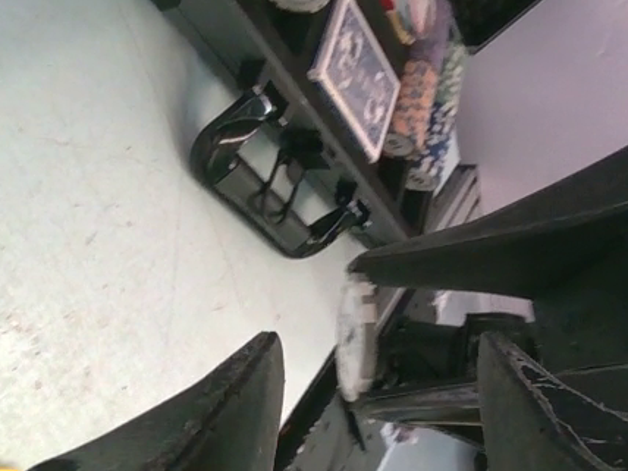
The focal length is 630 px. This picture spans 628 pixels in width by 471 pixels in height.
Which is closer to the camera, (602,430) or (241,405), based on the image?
(602,430)

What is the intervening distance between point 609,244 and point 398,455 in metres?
0.486

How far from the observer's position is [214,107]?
1.254ft

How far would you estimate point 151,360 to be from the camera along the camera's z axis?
1.128 feet

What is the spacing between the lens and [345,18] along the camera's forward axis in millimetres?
391

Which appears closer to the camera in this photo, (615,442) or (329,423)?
(615,442)

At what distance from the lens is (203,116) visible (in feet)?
1.223

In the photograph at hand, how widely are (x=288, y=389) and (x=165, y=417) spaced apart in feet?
1.223

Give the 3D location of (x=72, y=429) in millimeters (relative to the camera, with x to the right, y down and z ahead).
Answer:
(-111, 90, 302)

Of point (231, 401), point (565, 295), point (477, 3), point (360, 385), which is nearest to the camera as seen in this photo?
point (231, 401)

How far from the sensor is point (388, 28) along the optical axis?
45.8 cm

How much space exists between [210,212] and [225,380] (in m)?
0.278

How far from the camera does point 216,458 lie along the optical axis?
0.086m

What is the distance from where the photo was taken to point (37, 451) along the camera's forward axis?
0.287 m

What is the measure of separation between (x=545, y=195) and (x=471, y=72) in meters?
0.608

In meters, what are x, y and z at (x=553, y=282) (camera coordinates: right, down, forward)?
(0.085, 0.017, 0.214)

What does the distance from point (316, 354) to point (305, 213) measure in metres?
0.120

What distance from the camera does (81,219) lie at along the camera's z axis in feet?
1.000

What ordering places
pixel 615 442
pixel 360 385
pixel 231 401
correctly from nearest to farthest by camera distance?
pixel 615 442 → pixel 231 401 → pixel 360 385

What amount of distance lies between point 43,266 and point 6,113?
0.214 ft

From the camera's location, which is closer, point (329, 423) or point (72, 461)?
point (72, 461)

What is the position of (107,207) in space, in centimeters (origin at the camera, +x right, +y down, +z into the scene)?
(-9.8, -1.3, 31.8)

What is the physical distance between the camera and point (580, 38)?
675mm
